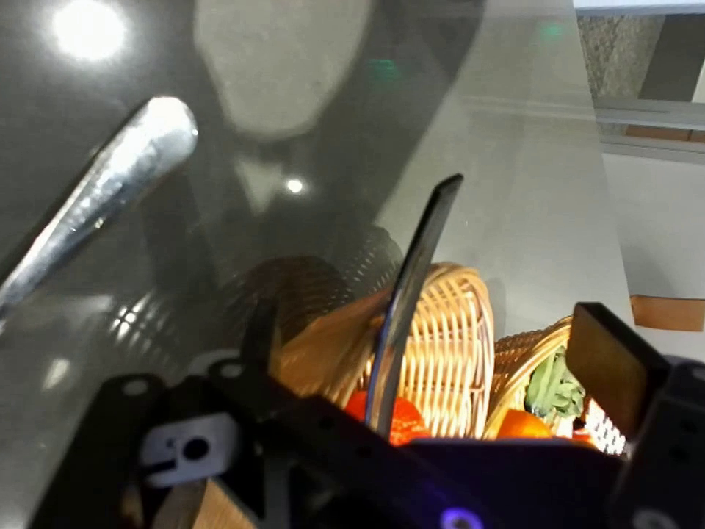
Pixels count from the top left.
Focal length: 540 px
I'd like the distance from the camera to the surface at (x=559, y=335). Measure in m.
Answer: 0.344 m from the camera.
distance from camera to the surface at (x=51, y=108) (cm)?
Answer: That's 13.0 cm.
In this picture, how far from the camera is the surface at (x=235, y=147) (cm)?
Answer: Estimated at 17.9 cm.
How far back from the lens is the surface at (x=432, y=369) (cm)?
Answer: It's 26.8 cm away.
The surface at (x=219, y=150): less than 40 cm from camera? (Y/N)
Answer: Y
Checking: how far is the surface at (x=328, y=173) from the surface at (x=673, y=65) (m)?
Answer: approx 4.964 m
